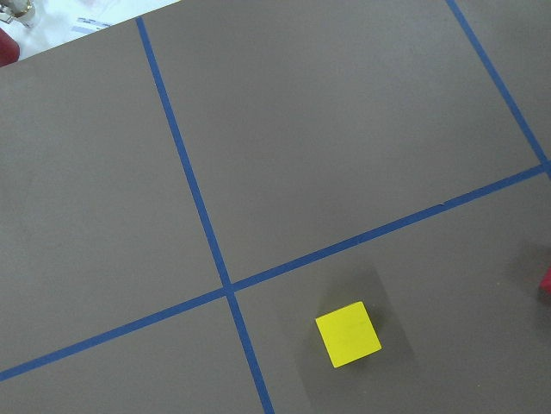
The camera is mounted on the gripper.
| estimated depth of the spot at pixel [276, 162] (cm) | 50.0 |
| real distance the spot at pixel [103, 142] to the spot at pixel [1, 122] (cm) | 15.3 |
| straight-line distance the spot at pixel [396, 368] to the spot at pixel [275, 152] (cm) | 28.7 |
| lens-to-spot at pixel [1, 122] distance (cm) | 54.3 |
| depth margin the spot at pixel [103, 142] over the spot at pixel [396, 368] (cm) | 8.9 |
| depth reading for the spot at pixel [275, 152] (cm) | 50.4 |
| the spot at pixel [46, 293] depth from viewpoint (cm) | 48.2 |
